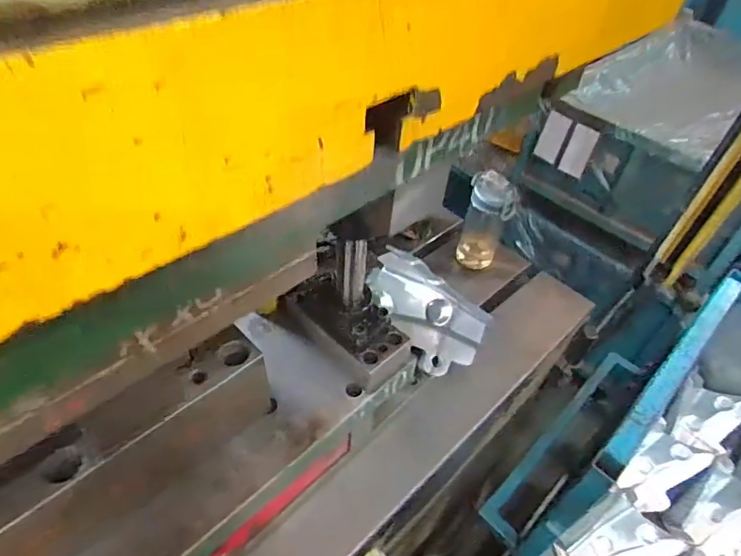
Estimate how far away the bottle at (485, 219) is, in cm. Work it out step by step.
Opposite edges: (496, 170), (472, 270)
Real span ≈ 18.4 cm
Apparent span = √((496 − 472)² + (270 − 170)²) = 103 px
Focal length ≈ 490 px
Distance from the camera = focal length × real span / apparent span = 490 × 18.4 / 103 = 87.5 cm
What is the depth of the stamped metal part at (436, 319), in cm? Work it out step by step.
Opposite edges: (369, 274), (474, 358)
Real span ≈ 19.7 cm
Apparent span = √((474 − 369)² + (358 − 274)²) = 134 px
Distance from the camera = focal length × real span / apparent span = 490 × 19.7 / 134 = 72.0 cm
